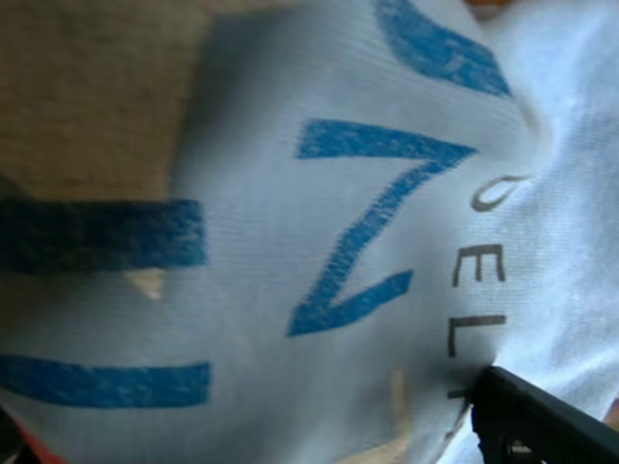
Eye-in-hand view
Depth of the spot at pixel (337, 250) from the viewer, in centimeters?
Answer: Approximately 7.7 cm.
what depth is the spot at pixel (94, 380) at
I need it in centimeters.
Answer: 6.5 cm from the camera.
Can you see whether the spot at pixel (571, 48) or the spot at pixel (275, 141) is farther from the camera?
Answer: Looks like the spot at pixel (571, 48).
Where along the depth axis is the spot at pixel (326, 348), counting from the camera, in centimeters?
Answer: The camera is 8.1 cm from the spot at pixel (326, 348).
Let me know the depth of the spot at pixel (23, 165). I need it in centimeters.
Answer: Looks like 5.6 cm.
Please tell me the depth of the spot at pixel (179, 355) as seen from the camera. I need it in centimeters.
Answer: The depth is 6.7 cm.
